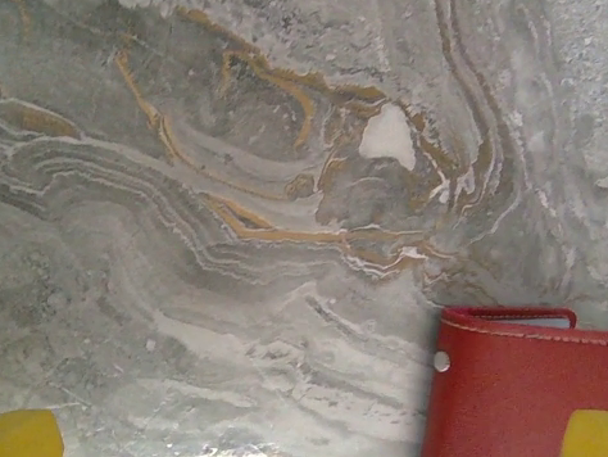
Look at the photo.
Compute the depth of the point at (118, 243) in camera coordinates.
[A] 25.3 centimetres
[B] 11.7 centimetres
B
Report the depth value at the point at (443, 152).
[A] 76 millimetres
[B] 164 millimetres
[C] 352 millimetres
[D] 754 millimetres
B
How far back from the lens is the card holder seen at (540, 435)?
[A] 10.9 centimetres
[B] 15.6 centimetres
B
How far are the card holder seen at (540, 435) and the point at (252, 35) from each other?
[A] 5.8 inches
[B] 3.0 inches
A
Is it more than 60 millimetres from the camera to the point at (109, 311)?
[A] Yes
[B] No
A
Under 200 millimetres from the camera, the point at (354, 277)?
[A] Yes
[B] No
A
